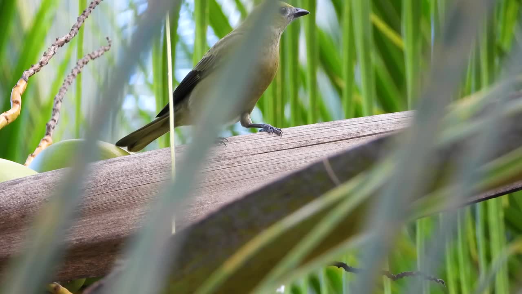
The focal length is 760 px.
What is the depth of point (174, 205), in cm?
32.9
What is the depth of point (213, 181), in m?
0.55
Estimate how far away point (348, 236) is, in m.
0.38
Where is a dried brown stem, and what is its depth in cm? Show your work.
Pixel: (60, 98)
Edge pixels: (26, 165), (107, 36)
Apparent size = √((107 − 26)² + (165 − 36)²) = 152 px
Physical size ≈ 12.2 cm
Depth = focal length × physical size ÷ apparent size = 760 × 12.2 ÷ 152 = 61.0 cm
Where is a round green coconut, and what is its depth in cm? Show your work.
Pixel: (68, 153)
Edge pixels: (29, 165), (129, 153)
Apparent size = √((129 − 29)² + (165 − 153)²) = 101 px
Physical size ≈ 7.8 cm
Depth = focal length × physical size ÷ apparent size = 760 × 7.8 ÷ 101 = 58.7 cm
